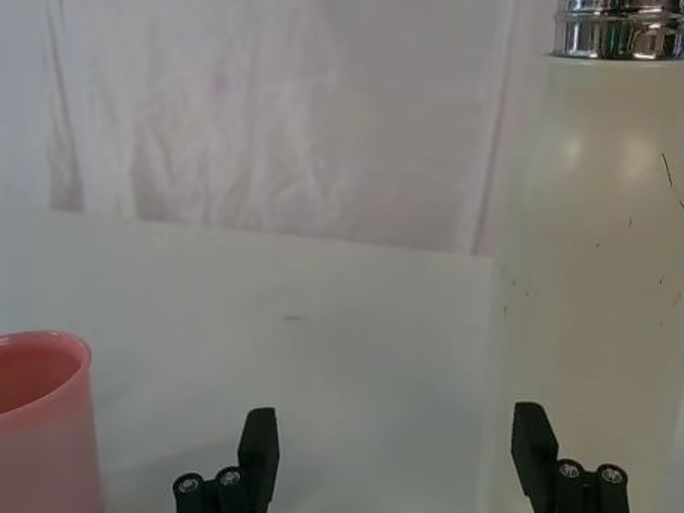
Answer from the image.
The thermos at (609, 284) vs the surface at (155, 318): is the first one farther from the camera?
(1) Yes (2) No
(2) No
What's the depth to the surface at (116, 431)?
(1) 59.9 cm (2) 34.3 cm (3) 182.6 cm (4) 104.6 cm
(2) 34.3 cm
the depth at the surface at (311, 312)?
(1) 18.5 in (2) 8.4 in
(1) 18.5 in
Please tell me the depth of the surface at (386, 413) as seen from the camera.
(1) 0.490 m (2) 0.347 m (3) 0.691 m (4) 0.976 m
(2) 0.347 m
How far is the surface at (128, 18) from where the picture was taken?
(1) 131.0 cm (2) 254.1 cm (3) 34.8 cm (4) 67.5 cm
(4) 67.5 cm
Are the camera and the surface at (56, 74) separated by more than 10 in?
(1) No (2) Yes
(2) Yes
